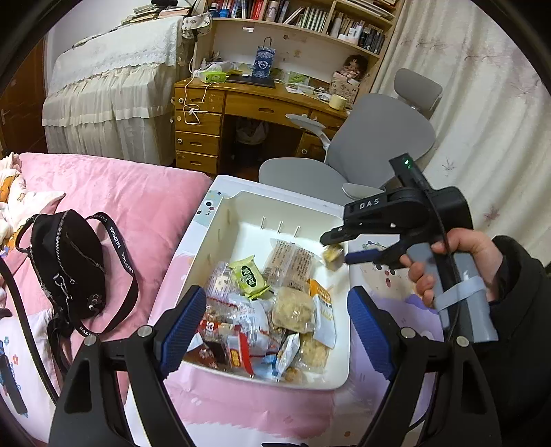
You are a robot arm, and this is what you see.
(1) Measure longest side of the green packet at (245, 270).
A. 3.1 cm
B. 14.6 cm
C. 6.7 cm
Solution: C
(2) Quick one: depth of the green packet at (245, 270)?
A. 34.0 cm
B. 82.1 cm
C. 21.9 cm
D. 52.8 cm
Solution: A
